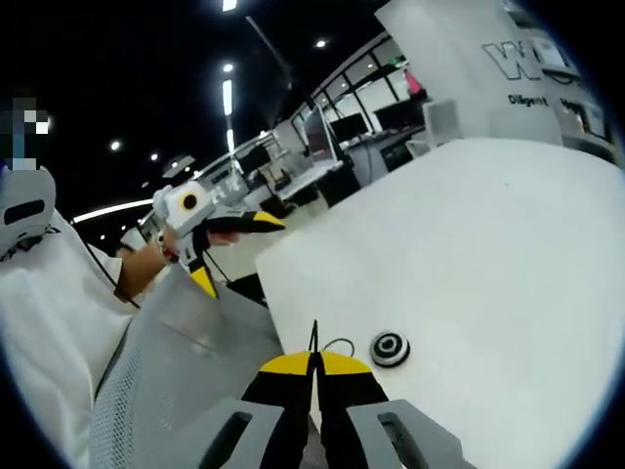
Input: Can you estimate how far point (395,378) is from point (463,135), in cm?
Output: 190 cm
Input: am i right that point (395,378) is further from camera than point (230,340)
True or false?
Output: false
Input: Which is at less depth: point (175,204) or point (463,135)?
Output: point (175,204)
